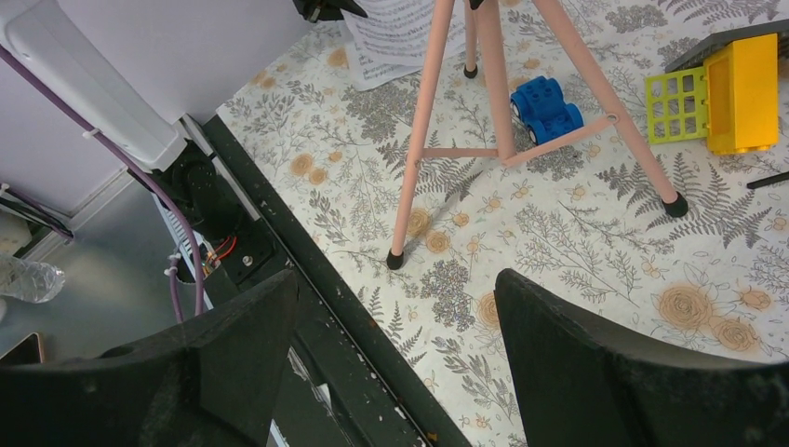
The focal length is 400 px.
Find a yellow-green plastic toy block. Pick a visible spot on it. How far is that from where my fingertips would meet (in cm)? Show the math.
Where the fingertips would meet: pixel (396, 277), depth ≈ 14.9 cm
Yellow-green plastic toy block: pixel (689, 107), depth ≈ 43.7 cm
Forward = object depth − fingertip depth = 43.7 − 14.9 = 28.8 cm
Right of the fingertips ≈ 32.1 cm
Down from the fingertips ≈ -15.0 cm
Distance = √(forward² + right² + down²) = √(28.8² + 32.1² + (-15.0)²) = 45.7 cm
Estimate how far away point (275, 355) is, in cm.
12.2
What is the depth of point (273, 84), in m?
0.717
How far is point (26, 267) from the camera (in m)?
0.617
